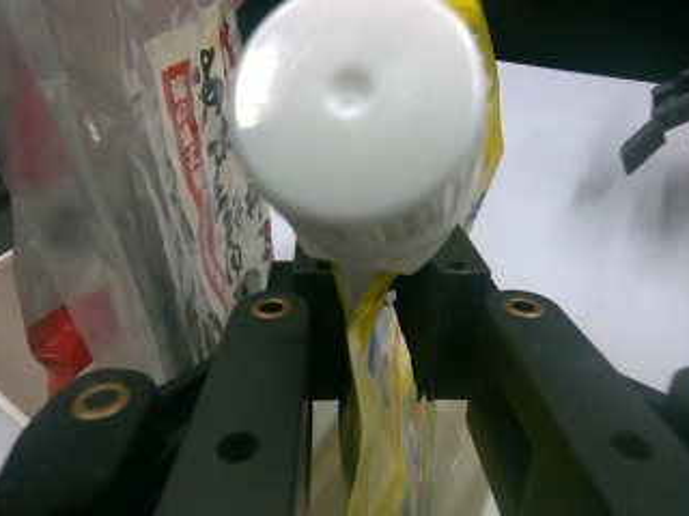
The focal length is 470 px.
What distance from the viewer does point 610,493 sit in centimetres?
4.5

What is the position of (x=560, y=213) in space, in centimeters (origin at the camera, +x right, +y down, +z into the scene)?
(17.9, -3.7, 38.7)

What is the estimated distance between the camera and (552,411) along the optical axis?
0.054 m

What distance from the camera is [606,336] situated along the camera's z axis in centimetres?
29.4

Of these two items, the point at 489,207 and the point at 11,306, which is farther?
the point at 489,207

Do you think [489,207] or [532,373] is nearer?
[532,373]

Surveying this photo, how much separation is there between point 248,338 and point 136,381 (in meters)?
0.016

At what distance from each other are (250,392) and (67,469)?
0.068 feet

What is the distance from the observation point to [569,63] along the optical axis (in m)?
0.642

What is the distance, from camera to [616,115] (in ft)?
1.698

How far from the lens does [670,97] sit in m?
0.356

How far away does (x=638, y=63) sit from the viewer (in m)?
0.605

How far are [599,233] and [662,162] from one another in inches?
5.75

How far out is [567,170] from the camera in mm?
434

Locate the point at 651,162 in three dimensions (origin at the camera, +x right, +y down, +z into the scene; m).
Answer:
(0.293, -0.091, 0.444)

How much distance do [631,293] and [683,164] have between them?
204 millimetres

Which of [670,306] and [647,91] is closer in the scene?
[670,306]
